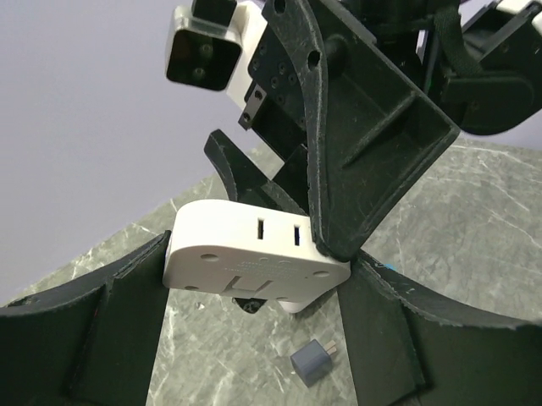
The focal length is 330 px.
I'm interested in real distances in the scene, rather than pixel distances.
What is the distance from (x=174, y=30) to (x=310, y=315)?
0.340m

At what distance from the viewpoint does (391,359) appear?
0.263 ft

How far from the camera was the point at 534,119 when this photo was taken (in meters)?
0.597

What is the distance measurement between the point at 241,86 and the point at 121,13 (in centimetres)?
45.2

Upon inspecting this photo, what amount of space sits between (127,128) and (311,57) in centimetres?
54.9

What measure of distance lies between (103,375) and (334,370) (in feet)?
1.033

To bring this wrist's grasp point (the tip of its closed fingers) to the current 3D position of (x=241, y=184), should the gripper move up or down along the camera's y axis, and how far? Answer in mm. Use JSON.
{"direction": "up", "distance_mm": 30}

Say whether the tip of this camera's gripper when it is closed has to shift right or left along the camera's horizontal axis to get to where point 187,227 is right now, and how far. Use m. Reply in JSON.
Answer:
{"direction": "left", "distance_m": 0.019}

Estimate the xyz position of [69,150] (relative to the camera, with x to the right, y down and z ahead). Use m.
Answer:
(-0.333, -0.092, 0.546)

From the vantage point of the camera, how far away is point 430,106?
0.132 metres

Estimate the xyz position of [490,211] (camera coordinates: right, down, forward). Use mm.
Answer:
(333, 9, 495)

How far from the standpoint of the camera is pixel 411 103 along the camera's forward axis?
0.134m

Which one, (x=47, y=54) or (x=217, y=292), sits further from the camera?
(x=47, y=54)

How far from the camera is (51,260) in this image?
1.889ft

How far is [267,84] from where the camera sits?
0.187m

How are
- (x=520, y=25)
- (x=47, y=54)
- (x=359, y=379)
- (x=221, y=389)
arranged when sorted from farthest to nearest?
(x=47, y=54)
(x=221, y=389)
(x=520, y=25)
(x=359, y=379)

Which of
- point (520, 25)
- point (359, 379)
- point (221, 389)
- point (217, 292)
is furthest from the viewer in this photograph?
point (221, 389)

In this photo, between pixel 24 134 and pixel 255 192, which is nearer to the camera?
pixel 255 192

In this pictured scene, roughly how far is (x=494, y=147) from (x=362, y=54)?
0.632 metres

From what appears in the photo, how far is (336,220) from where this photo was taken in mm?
109

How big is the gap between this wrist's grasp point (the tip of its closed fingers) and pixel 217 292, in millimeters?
29

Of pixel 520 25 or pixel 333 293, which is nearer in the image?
pixel 520 25

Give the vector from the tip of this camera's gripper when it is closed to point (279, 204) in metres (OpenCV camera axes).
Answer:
(0.012, -0.018, 0.061)

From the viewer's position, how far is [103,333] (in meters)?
0.085

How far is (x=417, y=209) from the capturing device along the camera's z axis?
529 mm

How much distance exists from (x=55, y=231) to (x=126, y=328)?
0.572 m

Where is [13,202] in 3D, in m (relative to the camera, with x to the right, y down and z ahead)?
(-0.401, -0.004, 0.513)
